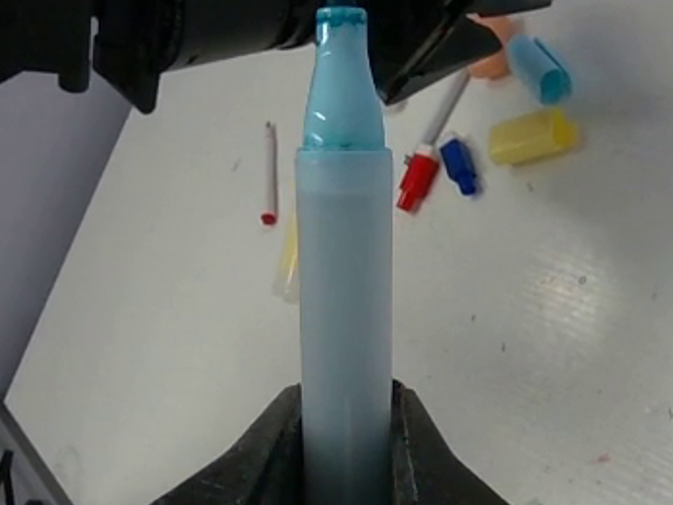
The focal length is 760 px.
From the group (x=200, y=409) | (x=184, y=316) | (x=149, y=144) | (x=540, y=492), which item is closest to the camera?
(x=540, y=492)

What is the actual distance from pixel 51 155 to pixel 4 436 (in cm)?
28.2

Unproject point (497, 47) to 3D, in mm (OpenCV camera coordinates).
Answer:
(84, -106, 399)

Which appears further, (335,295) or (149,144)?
(149,144)

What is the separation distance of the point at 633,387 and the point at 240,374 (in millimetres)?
281

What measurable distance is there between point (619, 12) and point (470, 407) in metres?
0.22

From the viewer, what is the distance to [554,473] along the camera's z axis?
1.118ft

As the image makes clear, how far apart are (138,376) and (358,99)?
550 millimetres

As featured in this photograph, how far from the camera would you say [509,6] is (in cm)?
34.4

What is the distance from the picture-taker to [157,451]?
0.57 m

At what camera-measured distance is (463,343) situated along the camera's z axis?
1.318ft

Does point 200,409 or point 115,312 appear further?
point 115,312

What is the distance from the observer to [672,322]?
325 millimetres

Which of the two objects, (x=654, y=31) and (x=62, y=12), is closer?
(x=62, y=12)

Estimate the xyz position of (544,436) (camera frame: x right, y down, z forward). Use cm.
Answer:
(9.8, 8.7, 35.0)

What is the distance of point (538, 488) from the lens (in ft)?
1.13

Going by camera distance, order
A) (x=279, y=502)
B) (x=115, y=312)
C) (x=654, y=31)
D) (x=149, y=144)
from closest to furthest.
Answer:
(x=279, y=502) < (x=654, y=31) < (x=115, y=312) < (x=149, y=144)

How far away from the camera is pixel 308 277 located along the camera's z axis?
0.368 feet

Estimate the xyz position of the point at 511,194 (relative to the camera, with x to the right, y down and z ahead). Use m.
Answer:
(0.095, -0.031, 0.411)

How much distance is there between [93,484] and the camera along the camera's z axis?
2.025 ft

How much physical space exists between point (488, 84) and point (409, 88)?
4.03 inches

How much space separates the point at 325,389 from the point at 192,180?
55.8 centimetres

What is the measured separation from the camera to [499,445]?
36.6 cm
